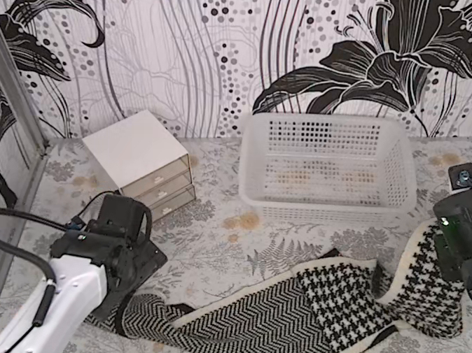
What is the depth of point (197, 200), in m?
1.121
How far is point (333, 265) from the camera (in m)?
0.987
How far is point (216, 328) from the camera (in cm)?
91.9
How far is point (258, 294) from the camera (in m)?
0.972
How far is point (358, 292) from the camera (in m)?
0.949
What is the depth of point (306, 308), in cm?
94.9
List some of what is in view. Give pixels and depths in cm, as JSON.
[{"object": "white plastic perforated basket", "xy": [297, 168], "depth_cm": 117.2}]
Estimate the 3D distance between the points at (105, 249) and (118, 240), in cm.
2.4
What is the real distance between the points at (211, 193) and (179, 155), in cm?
15.6
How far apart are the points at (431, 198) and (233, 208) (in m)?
0.432
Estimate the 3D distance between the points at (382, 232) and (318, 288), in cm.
20.7
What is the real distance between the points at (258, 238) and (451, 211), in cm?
56.5
